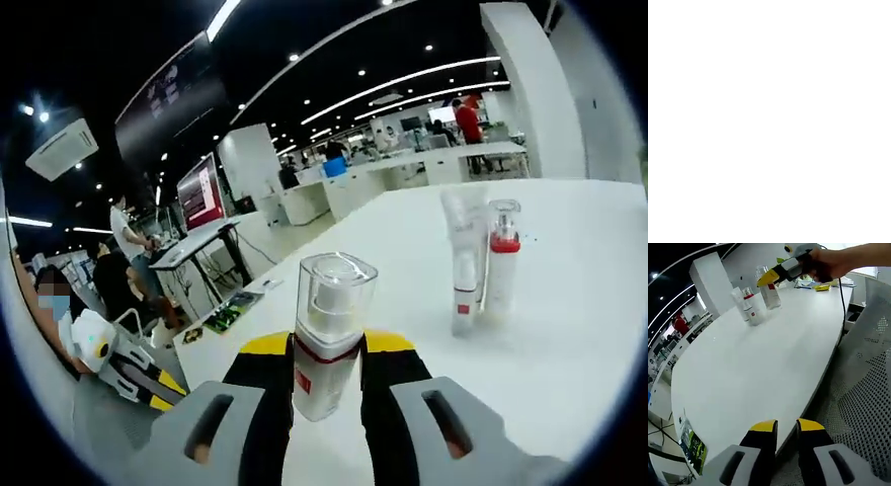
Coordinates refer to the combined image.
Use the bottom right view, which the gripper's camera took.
A straight line from the white tube at pixel (740,303) to pixel (738,323) would be 167 mm long.
The estimated depth of pixel (840,293) from the camera is 446 mm.
A straight line from the small red-collared bottle at pixel (752,308) to the white table at pixel (750,364) would be 265 mm long.
The z-distance from the camera to the white table at pixel (750,364) is 271 mm.
The direct distance between pixel (727,306) and pixel (731,372) works out to 2900 mm.
In the real scene, pixel (728,376) and pixel (722,292) are separated by 2939 mm, point to point.
